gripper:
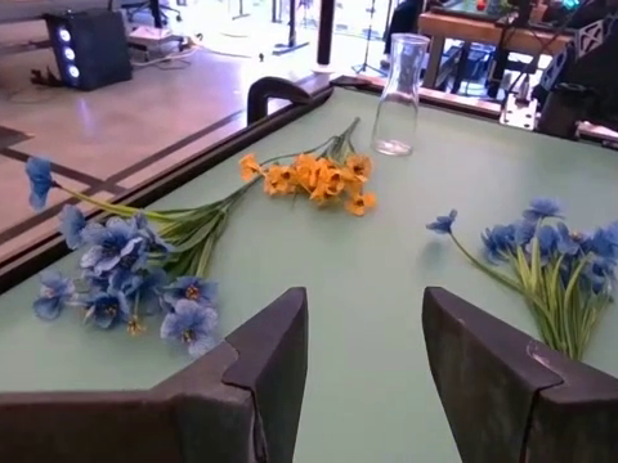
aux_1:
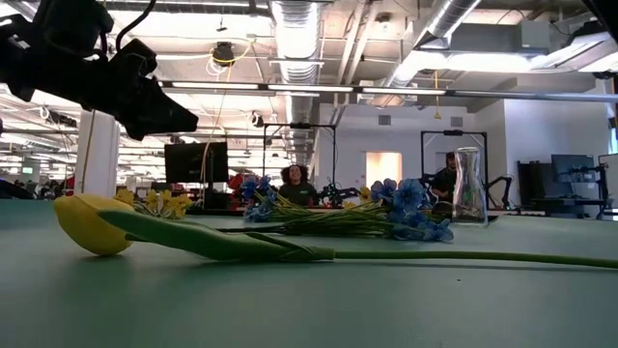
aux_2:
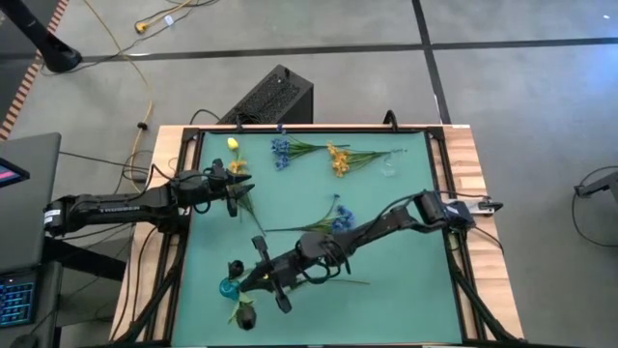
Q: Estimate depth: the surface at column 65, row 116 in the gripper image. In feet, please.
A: 8.8 feet
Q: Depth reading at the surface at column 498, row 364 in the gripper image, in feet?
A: 0.2 feet
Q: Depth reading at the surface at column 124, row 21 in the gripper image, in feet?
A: 10.3 feet
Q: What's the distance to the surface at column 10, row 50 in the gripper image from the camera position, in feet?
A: 9.8 feet
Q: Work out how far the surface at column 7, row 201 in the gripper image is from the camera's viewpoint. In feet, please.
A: 6.1 feet
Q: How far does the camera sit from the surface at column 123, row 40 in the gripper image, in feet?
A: 10.5 feet
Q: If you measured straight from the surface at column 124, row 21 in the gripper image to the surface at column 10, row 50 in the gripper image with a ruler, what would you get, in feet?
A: 2.6 feet
